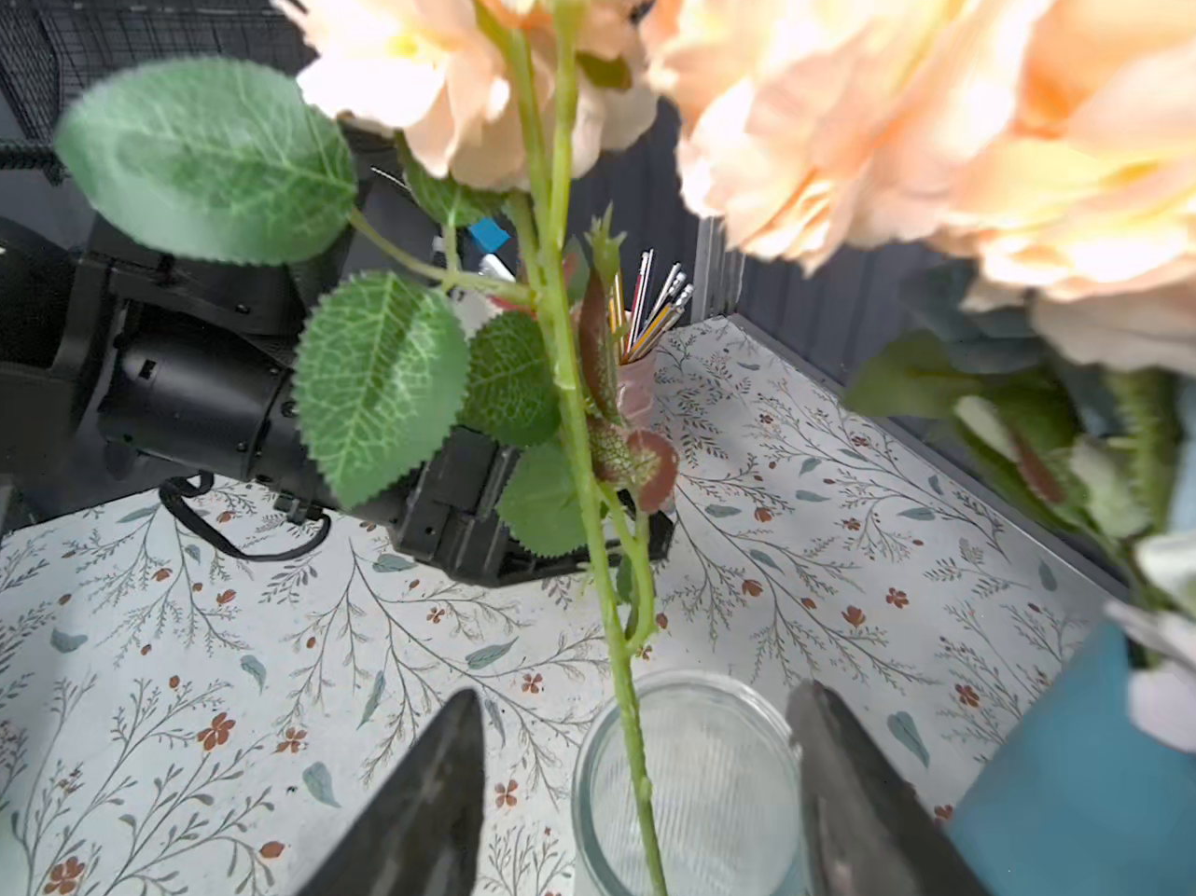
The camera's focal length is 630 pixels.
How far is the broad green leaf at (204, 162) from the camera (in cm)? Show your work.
Physical span ≈ 3.4 cm
Opposite edges: (196, 258), (214, 59)
Span in pixels = sqrt((214 - 196)^2 + (258 - 59)^2) = 200 px
Distance = focal length * physical span / span in pixels = 630 * 3.4 / 200 = 10.7 cm
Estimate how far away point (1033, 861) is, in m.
0.22
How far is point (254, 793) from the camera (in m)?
0.35
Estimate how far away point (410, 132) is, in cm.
11.2
